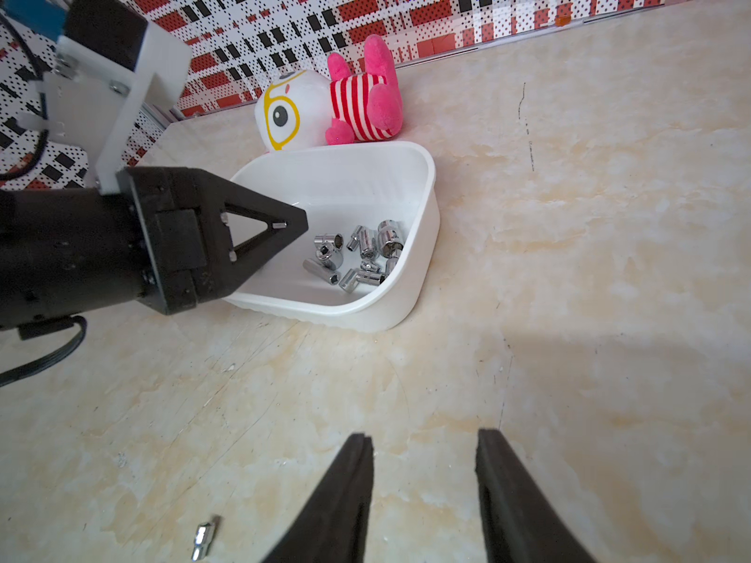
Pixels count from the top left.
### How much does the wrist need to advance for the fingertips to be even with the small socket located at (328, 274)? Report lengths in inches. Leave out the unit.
8.7

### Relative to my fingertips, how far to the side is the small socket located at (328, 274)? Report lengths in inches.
3.7 to the left

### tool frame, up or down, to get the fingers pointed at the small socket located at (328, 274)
down

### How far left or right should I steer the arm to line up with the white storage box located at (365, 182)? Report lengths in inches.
2.3 to the left

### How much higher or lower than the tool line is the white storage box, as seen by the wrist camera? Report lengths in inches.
0.9 up

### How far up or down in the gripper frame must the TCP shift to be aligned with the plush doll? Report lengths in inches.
3.4 up

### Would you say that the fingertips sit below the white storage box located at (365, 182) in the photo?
yes

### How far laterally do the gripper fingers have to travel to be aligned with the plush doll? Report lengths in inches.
5.3 to the left

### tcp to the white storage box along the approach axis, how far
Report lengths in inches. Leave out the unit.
11.0

